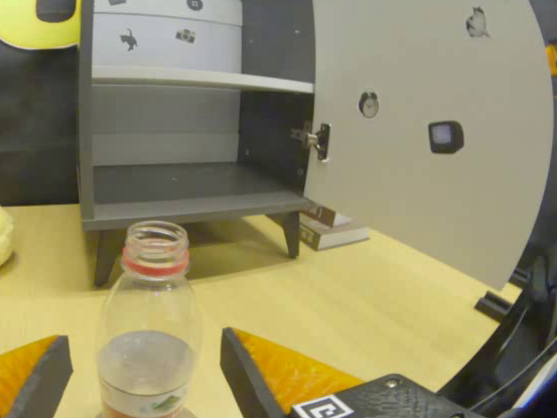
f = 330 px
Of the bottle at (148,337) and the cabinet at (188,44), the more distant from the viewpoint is the cabinet.
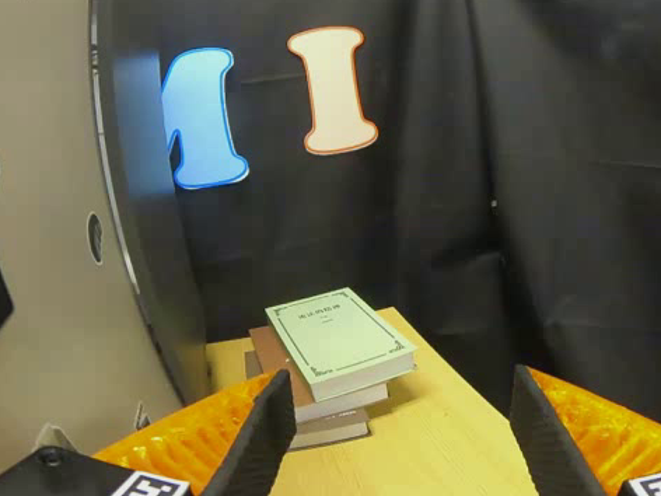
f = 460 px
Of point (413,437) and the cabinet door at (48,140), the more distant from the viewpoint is point (413,437).
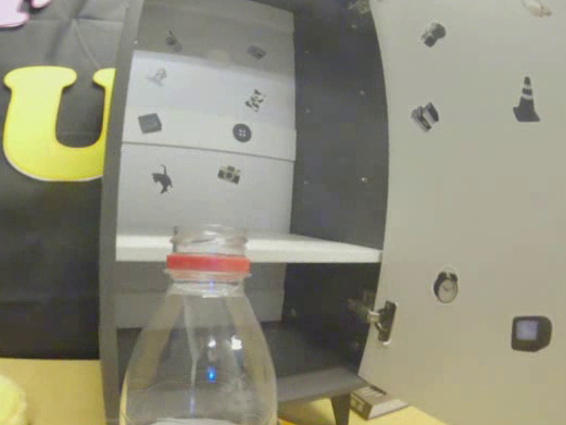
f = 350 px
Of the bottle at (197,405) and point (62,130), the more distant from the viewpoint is point (62,130).
